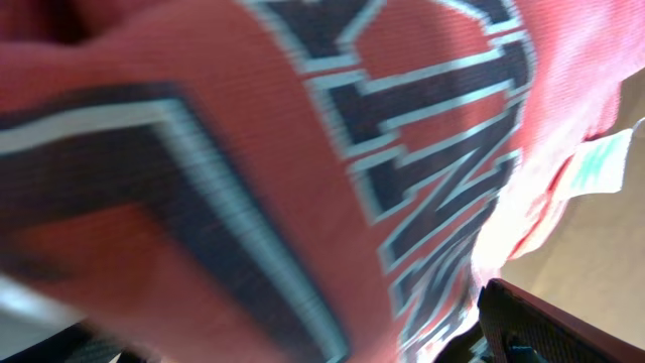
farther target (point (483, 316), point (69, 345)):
point (483, 316)
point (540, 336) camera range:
71 mm
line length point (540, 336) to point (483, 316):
24 mm
